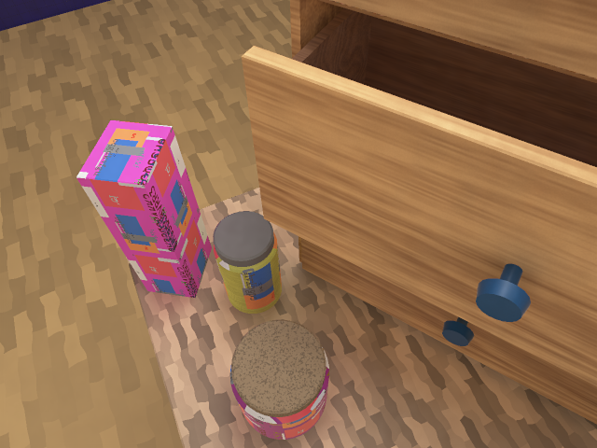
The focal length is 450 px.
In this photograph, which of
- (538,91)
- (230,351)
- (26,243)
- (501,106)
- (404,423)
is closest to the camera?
(538,91)

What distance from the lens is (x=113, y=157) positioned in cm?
38.4

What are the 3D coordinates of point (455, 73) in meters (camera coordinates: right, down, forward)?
(0.127, -0.122, 0.364)

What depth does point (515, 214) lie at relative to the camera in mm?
227

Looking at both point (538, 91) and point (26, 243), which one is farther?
point (26, 243)

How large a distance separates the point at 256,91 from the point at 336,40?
0.320 ft

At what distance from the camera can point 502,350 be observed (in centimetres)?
43.1

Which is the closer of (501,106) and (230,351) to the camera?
(501,106)

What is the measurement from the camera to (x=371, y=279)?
469mm

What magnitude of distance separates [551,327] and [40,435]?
3.771 feet

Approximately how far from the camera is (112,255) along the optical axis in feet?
4.329

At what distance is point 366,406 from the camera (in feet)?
1.496

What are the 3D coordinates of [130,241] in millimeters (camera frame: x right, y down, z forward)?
(-167, 17, 445)

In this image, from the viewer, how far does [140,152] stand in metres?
0.386

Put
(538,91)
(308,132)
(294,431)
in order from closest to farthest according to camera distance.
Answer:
(308,132) < (538,91) < (294,431)

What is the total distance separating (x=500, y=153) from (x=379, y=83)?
0.748 feet

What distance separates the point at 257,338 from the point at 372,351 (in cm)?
15.1

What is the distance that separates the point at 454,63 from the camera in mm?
358

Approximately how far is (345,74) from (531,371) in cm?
32.7

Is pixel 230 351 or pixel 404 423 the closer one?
pixel 404 423

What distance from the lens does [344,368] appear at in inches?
18.86

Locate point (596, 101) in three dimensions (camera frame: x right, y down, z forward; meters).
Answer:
(0.213, -0.088, 0.320)

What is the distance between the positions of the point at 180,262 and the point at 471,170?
1.081 ft
